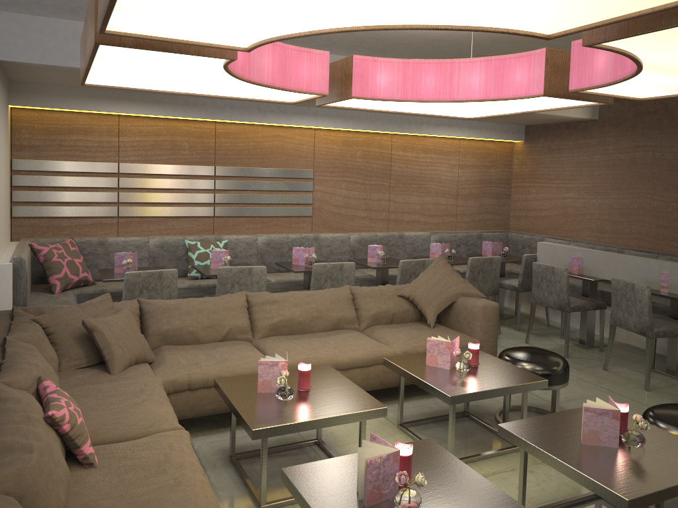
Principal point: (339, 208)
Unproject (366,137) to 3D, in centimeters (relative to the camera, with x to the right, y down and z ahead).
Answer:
(31, -79, 657)

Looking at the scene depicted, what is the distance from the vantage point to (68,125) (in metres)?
5.24

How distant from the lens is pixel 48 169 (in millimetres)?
5178

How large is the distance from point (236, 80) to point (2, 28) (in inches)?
87.4

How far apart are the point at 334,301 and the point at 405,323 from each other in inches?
23.3

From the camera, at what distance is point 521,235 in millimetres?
7142

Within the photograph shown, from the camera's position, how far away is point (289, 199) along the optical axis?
6.20m

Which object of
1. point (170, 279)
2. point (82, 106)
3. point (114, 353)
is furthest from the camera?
point (82, 106)

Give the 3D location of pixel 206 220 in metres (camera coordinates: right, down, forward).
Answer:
(-1.32, 0.13, 5.84)

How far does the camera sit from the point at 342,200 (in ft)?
21.3

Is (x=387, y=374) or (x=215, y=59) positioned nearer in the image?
(x=215, y=59)

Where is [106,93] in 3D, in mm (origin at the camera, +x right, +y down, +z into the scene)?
(-2063, -1015, 5189)

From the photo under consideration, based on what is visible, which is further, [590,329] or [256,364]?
[590,329]

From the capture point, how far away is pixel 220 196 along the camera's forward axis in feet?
19.3

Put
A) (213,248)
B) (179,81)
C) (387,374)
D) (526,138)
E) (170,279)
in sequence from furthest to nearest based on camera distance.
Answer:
(526,138)
(213,248)
(170,279)
(387,374)
(179,81)

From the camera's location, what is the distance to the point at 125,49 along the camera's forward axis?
2049 mm

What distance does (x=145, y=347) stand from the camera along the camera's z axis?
334cm

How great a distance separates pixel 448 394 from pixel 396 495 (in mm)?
1076

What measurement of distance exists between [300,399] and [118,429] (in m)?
0.82

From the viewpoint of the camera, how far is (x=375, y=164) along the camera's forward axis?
6.64m

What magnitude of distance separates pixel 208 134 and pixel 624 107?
14.0 ft

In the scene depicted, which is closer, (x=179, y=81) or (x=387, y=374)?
(x=179, y=81)

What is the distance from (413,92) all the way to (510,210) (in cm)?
483
